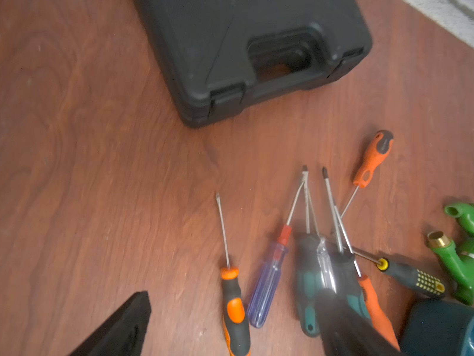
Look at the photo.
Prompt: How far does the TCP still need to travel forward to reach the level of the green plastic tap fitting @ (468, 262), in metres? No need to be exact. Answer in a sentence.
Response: Moving straight along its axis, the tool tip reaches the level of the green plastic tap fitting @ (468, 262) after 0.14 m.

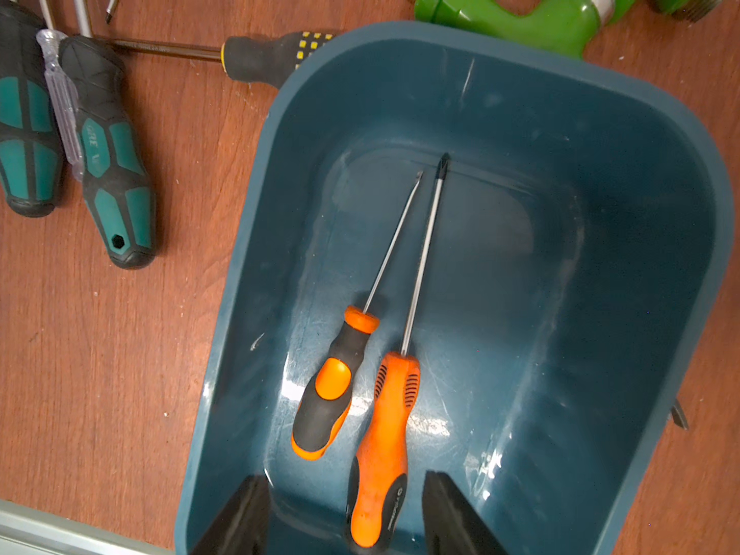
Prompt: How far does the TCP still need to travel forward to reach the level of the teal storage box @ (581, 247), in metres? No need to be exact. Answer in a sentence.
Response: Moving straight along its axis, the tool tip reaches the level of the teal storage box @ (581, 247) after 0.10 m.

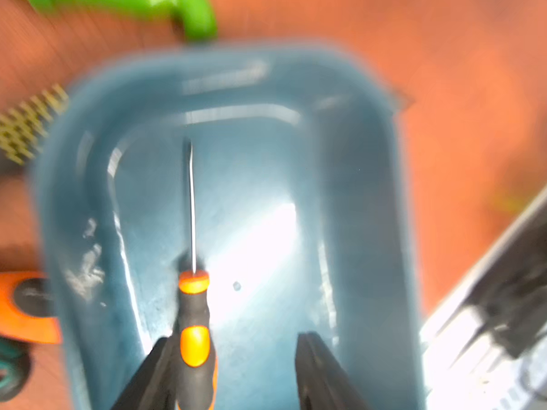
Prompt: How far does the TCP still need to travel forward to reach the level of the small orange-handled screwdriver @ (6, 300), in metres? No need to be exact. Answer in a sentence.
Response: Moving straight along its axis, the tool tip reaches the level of the small orange-handled screwdriver @ (6, 300) after 0.05 m.

